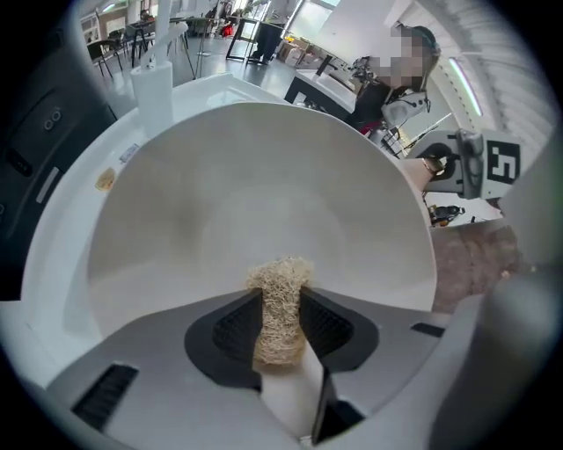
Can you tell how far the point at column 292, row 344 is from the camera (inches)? Approximately 3.8 inches.
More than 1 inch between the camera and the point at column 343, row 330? Yep.
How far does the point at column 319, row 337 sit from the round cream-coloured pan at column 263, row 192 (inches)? Approximately 6.9 inches.
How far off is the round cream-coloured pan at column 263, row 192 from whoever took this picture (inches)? Approximately 7.4 inches.
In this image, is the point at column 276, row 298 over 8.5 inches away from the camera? Nope.
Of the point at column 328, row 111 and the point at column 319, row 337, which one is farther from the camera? The point at column 328, row 111.
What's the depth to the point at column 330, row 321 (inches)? Approximately 2.4 inches.
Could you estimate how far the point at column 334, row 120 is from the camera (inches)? Approximately 5.4 inches.
